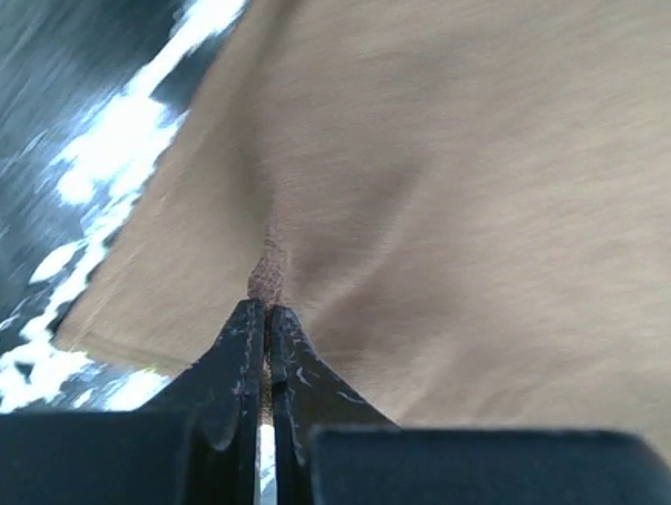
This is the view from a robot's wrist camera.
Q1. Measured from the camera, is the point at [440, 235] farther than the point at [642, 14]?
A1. Yes.

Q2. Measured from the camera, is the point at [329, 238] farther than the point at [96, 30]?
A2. Yes.

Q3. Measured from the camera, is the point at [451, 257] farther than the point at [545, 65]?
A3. Yes.

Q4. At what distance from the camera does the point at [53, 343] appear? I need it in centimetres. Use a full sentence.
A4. The point at [53, 343] appears at a camera distance of 21.9 centimeters.

